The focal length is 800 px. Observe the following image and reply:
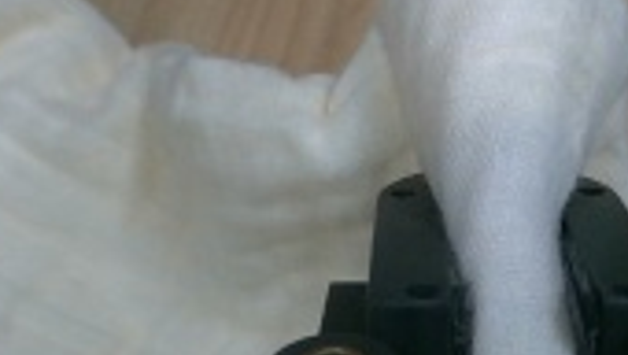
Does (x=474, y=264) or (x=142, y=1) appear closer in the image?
(x=474, y=264)

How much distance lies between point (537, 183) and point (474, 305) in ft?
0.052

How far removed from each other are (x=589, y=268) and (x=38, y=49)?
0.104 metres

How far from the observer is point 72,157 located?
0.135 metres

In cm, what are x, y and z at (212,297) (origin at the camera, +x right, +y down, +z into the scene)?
(-1.5, 1.8, 12.1)

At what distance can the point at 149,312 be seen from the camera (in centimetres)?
12.5

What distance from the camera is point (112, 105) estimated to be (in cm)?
13.7

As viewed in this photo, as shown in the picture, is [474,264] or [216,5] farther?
[216,5]

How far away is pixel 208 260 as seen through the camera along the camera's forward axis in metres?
0.120

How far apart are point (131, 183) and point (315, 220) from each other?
0.116 ft

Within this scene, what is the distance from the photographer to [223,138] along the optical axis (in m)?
0.114

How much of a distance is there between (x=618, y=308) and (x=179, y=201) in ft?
0.239

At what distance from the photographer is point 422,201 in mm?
94

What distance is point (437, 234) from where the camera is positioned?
85 mm

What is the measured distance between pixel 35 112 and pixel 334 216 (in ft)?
0.183

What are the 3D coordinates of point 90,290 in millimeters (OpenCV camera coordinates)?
(-34, 18, 129)

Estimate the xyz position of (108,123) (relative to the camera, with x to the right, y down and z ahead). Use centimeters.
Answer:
(-3.2, -0.8, 13.5)

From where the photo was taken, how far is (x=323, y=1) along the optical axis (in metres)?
0.173

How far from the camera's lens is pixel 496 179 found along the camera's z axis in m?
0.083

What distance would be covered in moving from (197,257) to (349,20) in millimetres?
71
